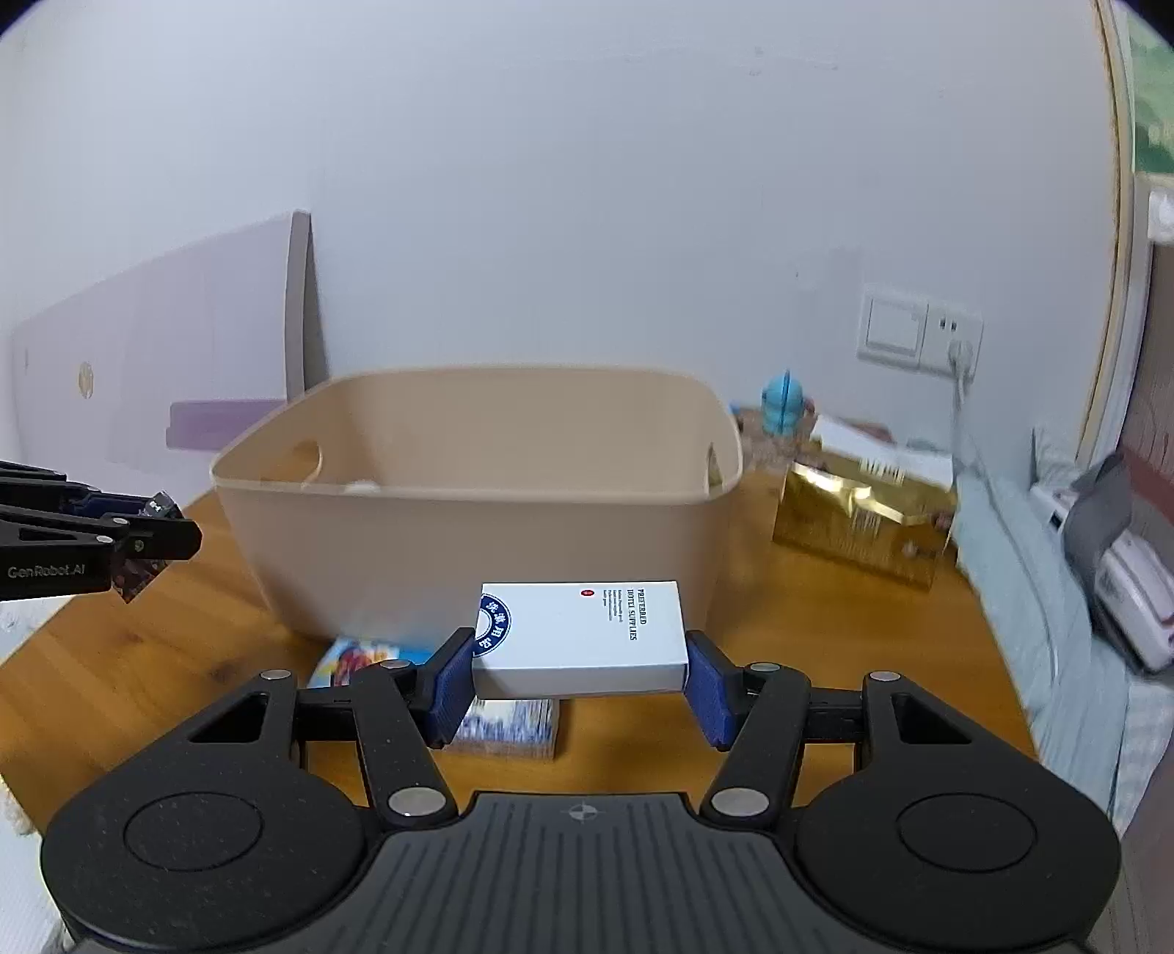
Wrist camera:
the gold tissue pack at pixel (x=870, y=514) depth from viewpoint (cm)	35
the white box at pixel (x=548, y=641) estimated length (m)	0.05
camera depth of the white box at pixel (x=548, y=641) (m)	0.13
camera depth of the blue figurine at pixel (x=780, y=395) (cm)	57
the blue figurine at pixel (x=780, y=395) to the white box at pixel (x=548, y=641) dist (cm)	52
